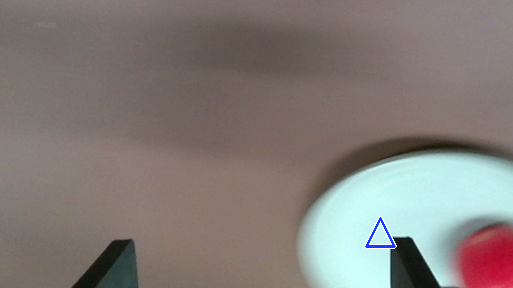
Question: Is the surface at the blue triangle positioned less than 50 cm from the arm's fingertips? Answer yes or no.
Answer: Yes.

